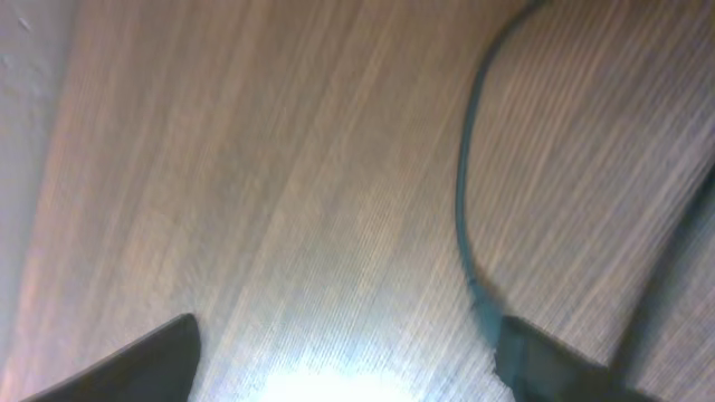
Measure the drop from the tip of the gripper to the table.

The tips are 11.5cm up.

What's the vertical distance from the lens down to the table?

The camera is at 20.0cm.

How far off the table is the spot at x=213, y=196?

Its height is 0.0cm.

